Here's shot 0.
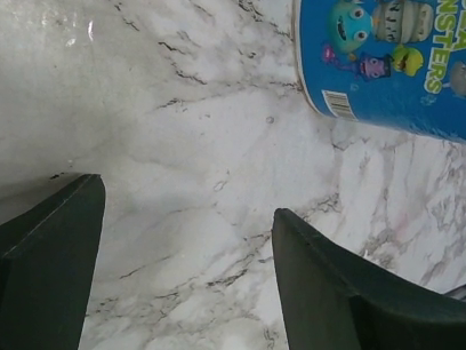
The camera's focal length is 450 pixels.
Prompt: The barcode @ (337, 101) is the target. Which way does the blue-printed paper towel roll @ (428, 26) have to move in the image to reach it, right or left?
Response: left

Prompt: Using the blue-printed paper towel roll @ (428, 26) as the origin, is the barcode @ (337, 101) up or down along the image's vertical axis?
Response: down

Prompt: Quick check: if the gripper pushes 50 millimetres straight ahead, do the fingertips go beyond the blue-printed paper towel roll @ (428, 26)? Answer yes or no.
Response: no

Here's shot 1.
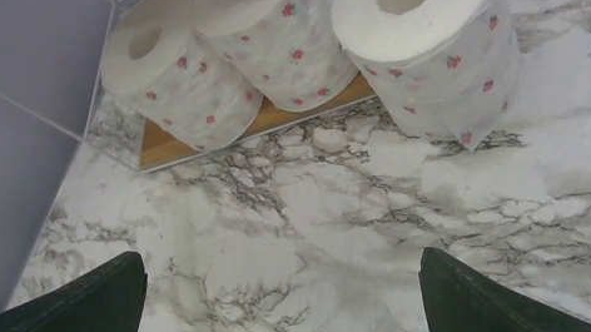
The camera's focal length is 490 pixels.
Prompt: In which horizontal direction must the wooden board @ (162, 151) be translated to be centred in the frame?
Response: right

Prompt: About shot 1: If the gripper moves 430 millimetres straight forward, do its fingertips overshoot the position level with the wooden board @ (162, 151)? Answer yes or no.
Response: yes

